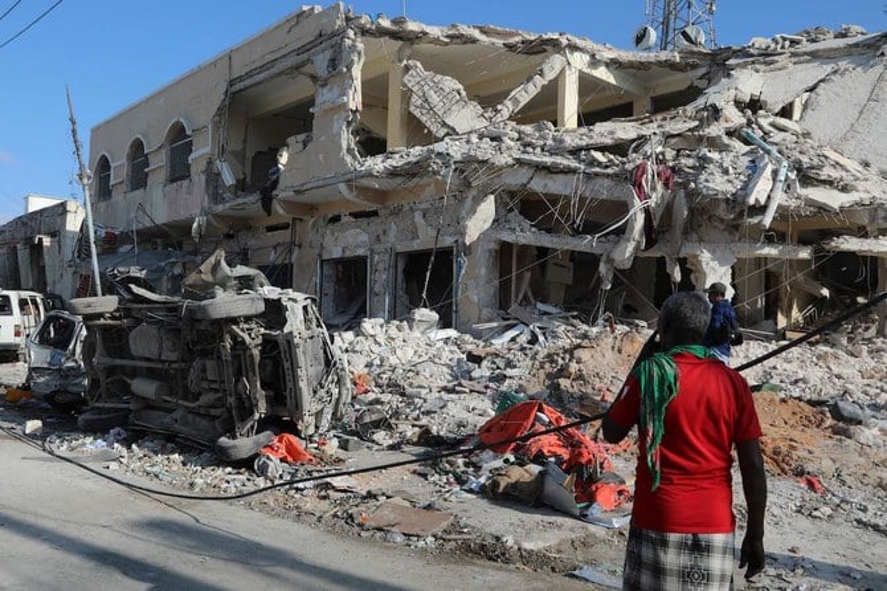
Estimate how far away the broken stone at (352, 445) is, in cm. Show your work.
Endpoints: (338, 443), (365, 445)
Real size: about 29.2 cm
Apparent size = sqrt((365 - 338)^2 + (445 - 443)^2) = 27 px
Focal length: about 710 px
Distance = focal length * real size / apparent size = 710 * 29.2 / 27 = 767.9 cm
